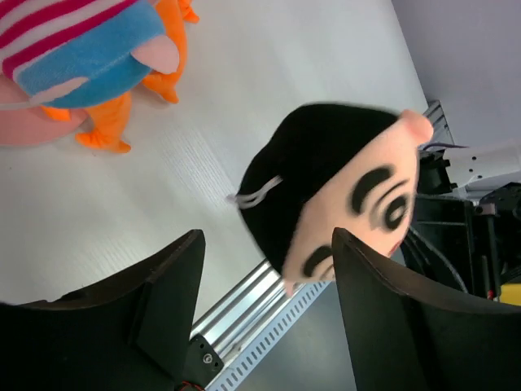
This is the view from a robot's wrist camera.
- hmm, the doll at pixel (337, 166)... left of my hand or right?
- right
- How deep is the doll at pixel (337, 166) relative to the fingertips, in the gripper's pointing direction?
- ~1.4 inches
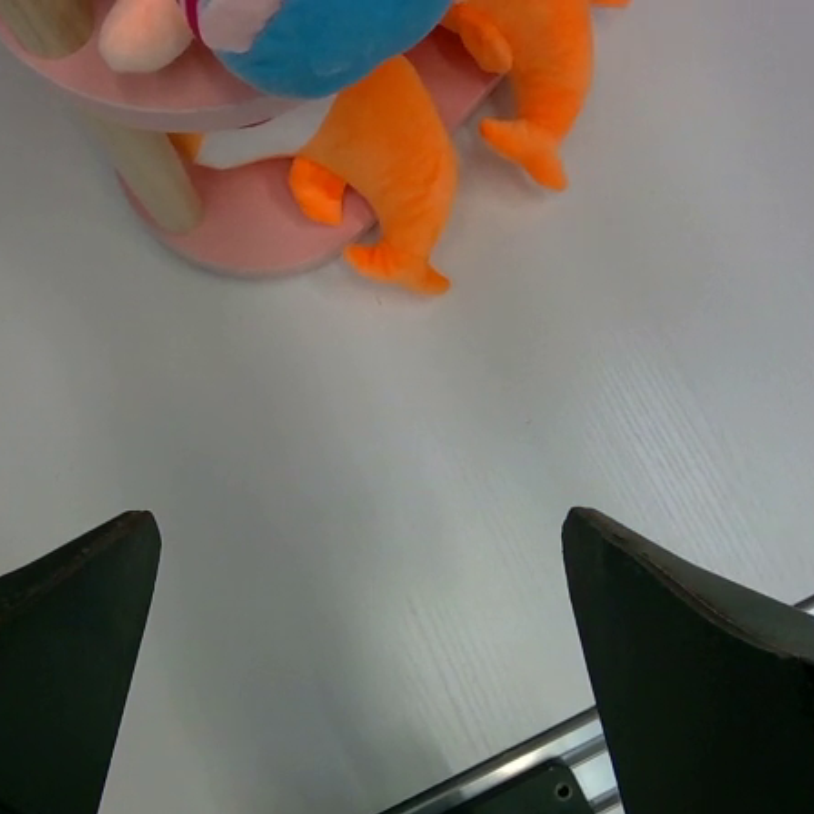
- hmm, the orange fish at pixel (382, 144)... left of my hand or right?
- right
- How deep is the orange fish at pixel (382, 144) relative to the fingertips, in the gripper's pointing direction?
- ~10.8 inches
